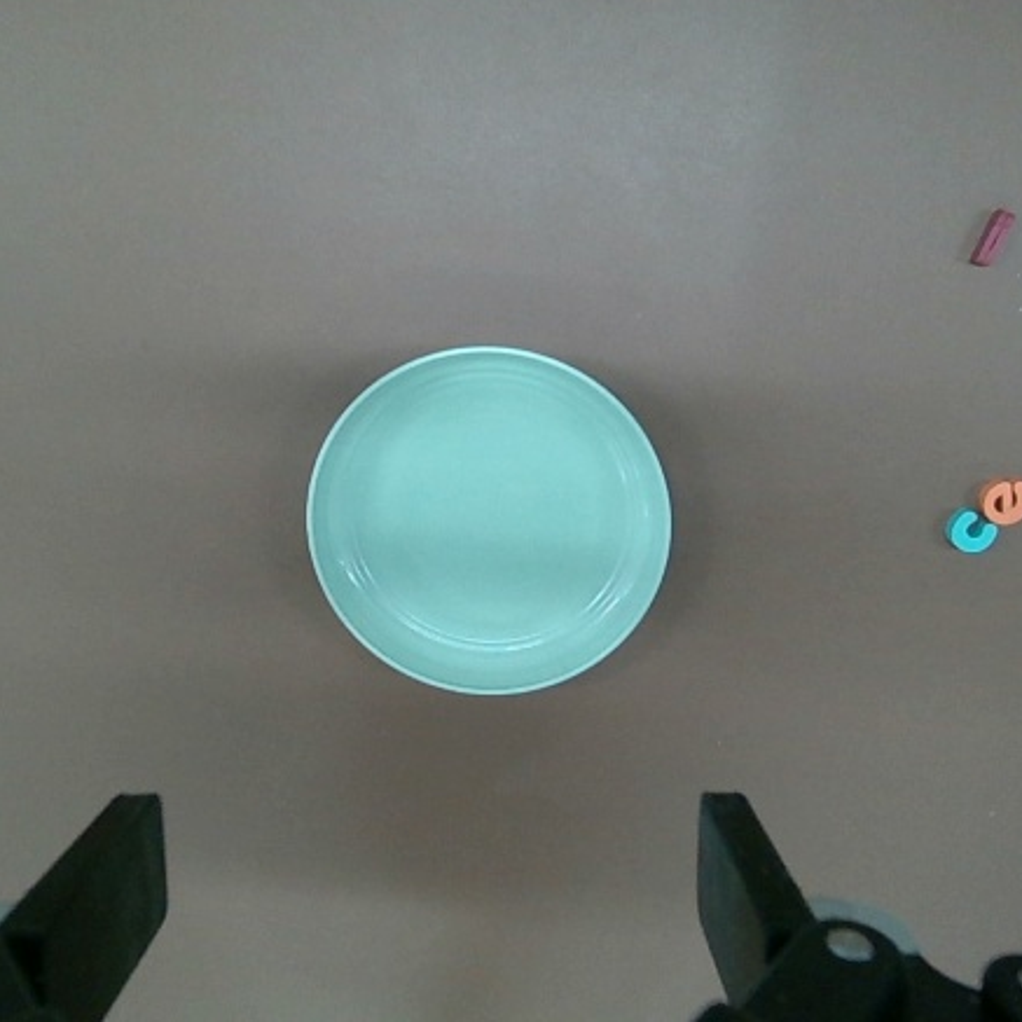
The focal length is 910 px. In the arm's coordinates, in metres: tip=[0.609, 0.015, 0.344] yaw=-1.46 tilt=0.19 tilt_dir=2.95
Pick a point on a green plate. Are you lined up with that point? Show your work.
Green plate: pixel (489, 520)
Where the gripper would land: (507, 414)
Error right in the picture ~ -0.012 m
Error up in the picture ~ -0.061 m
Picture right, in the arm's axes = (cos(yaw), sin(yaw)) = (cos(-1.46), sin(-1.46)) = (0.111, -0.994)
Picture up, in the arm's axes = (-sin(yaw), cos(yaw)) = (0.994, 0.111)
Move = error right * picture right + error up * picture up = -0.012 * (0.111, -0.994) + (-0.061) * (0.994, 0.111) = (-0.062, 0.005) m
New position = tip + move = (0.609, 0.015) + (-0.062, 0.005) = (0.547, 0.020) m
Distance to move = sqrt((-0.062)**2 + 0.005**2) = 0.062 m
Lined up (within 0.02 m)? 0.062 >= 0.02, so no
